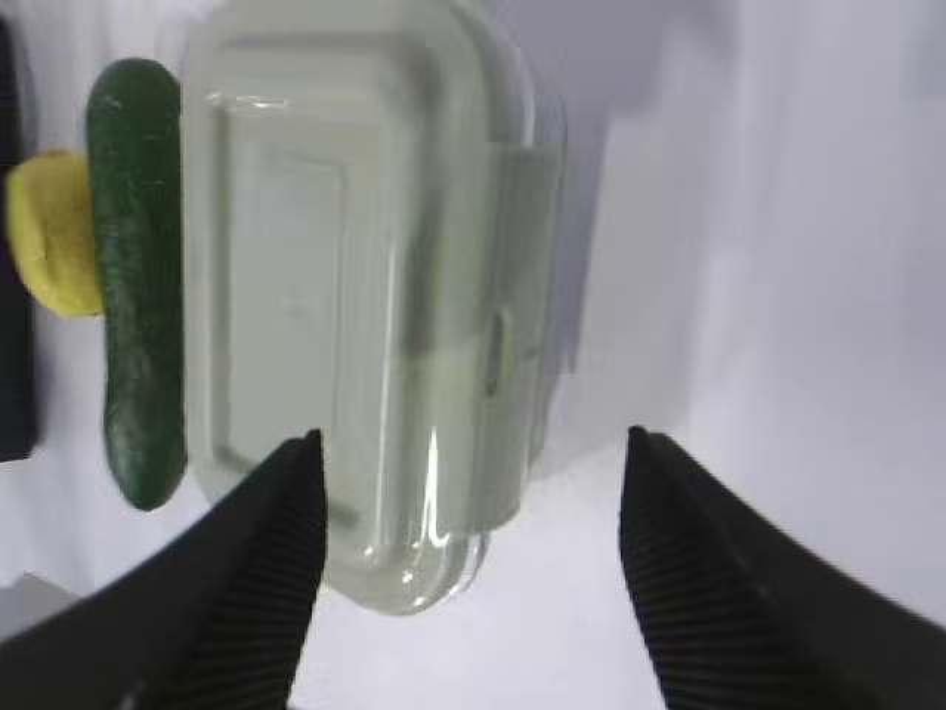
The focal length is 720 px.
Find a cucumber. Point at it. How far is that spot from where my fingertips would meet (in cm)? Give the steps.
Where the fingertips would meet: at (469, 480), depth ≈ 12.1 cm
Cucumber: at (133, 129), depth ≈ 24.4 cm
Forward = object depth - fingertip depth = 24.4 - 12.1 = 12.3 cm
Right of the fingertips ≈ -11.3 cm
Down from the fingertips ≈ -9.2 cm
Total distance = sqrt(forward^2 + right^2 + down^2) = sqrt(12.3^2 + (-11.3)^2 + (-9.2)^2) = 19.1 cm
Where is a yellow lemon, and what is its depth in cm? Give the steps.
Position in the image: (50, 230)
Edge pixels: (43, 155), (60, 316)
Apparent size = sqrt((60 - 43)^2 + (316 - 155)^2) = 162 px
Real size ≈ 6.4 cm
Depth = focal length * real size / apparent size = 720 * 6.4 / 162 = 28.4 cm
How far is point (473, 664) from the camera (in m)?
0.24
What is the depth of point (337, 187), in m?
0.15
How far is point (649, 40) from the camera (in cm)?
17.3
